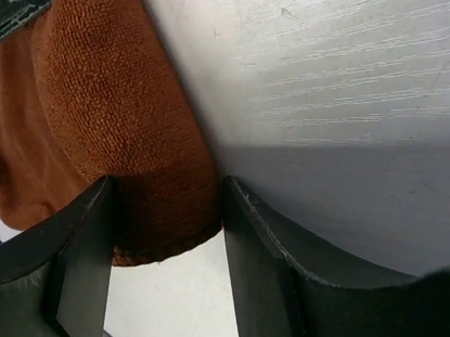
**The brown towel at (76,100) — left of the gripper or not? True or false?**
true

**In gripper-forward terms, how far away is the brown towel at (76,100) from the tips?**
Roughly 0.017m.

